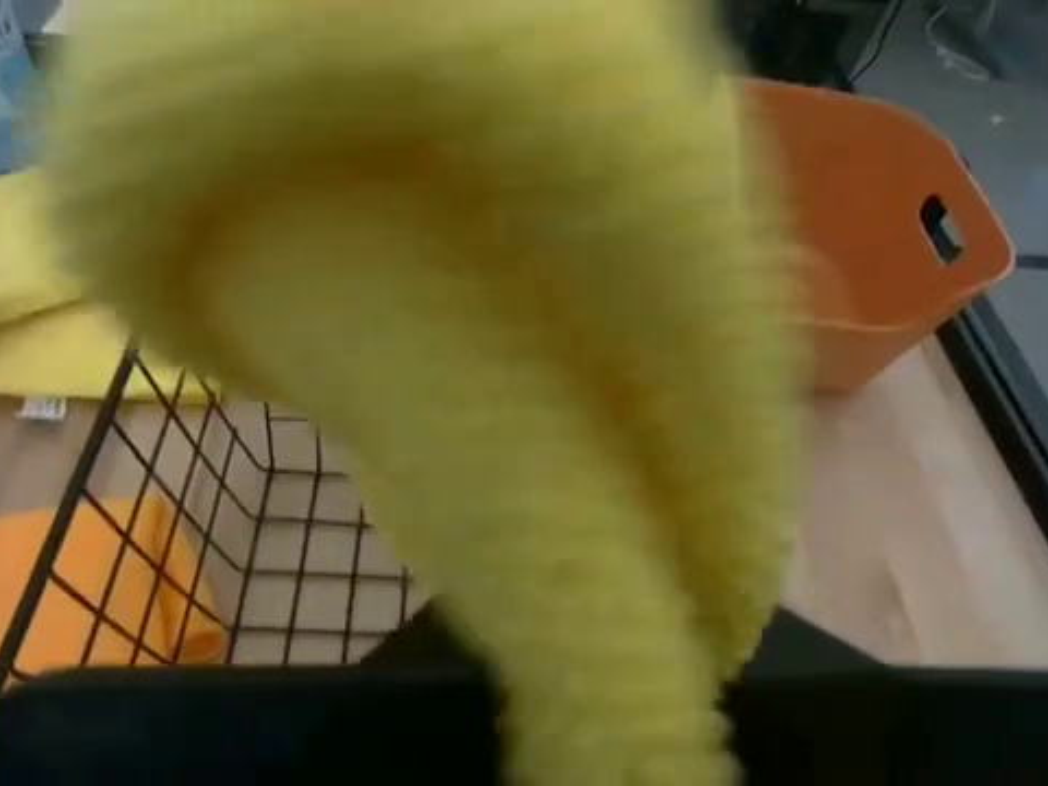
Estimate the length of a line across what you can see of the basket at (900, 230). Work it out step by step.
Physical span ≈ 12.0 cm
Opposite edges: (801, 234), (979, 191)
Span in pixels = √((979 − 801)² + (234 − 191)²) = 183 px
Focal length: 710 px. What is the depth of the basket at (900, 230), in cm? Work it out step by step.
Distance from the camera = focal length × physical span / span in pixels = 710 × 12.0 / 183 = 46.6 cm
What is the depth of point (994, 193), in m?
2.228
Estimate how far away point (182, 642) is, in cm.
30.1
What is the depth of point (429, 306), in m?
0.061
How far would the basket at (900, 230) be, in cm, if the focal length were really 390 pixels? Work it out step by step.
Distance from the camera = focal length × physical span / span in pixels = 390 × 12.0 / 183 = 25.6 cm
